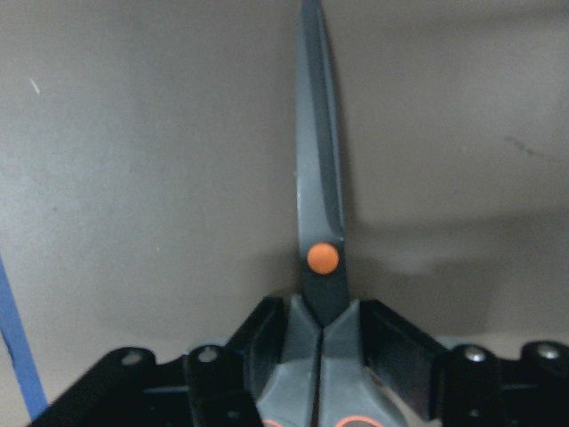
How far off is the spot at pixel x=172, y=292 from the spot at pixel x=302, y=221? Report lengths in inches. Return JSON.
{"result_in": 2.2}

Find the depth of the spot at pixel x=302, y=221. Report lengths in inches. Return JSON.
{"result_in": 5.3}

What's the camera depth reading for the spot at pixel x=146, y=189? Report lengths in inches. Return JSON.
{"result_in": 5.5}

From where this photo was taken, how far away is the spot at pixel x=421, y=290? Report lengths in inches. Return JSON.
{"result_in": 5.6}

How far is the spot at pixel x=87, y=294 from me, looking through this camera? Report lengths in inches. Return JSON.
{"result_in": 6.0}

The spot at pixel x=272, y=205 — depth? Report lengths in inches. Return JSON.
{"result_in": 5.5}

